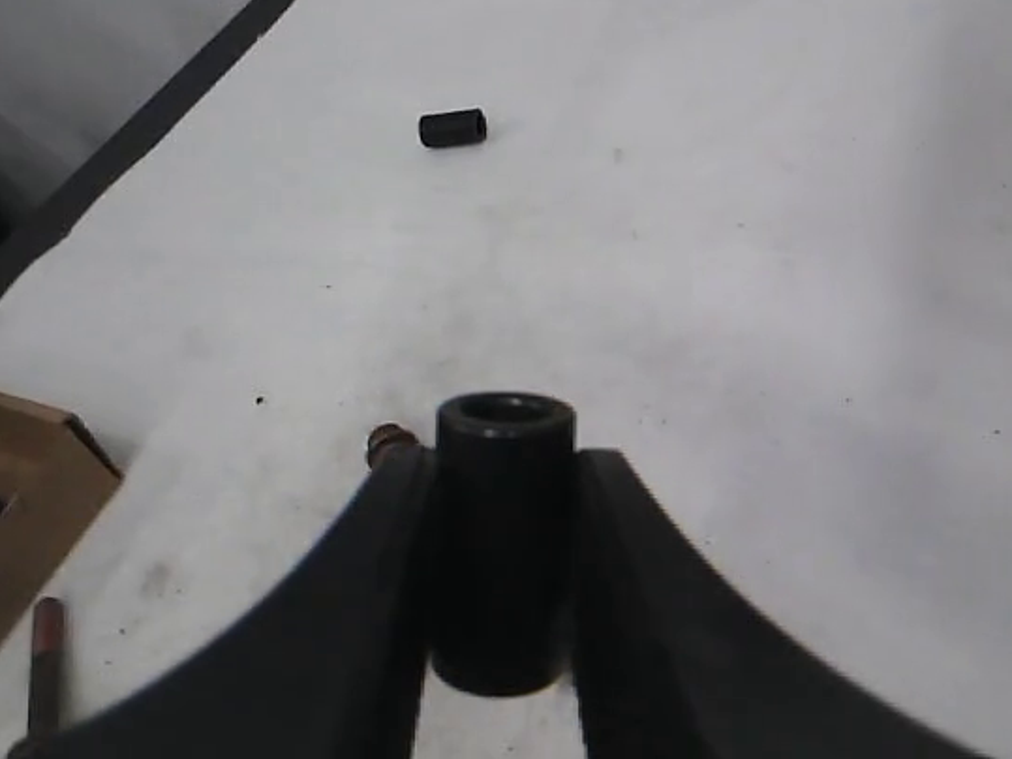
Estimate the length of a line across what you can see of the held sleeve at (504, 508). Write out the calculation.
Physical span ~ 3.6 cm
Edge pixels: (496, 696), (509, 392)
Span in the image = sqrt((509 - 496)**2 + (696 - 392)**2) = 304 px
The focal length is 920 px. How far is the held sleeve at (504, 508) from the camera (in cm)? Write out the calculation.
Distance from the camera = focal length * physical span / span in the image = 920 * 3.6 / 304 = 10.9 cm
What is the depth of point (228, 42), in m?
0.715
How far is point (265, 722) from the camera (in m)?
0.061
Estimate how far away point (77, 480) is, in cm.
37.1
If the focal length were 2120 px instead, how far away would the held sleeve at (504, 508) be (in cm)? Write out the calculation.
Distance from the camera = focal length * physical span / span in the image = 2120 * 3.6 / 304 = 25.1 cm
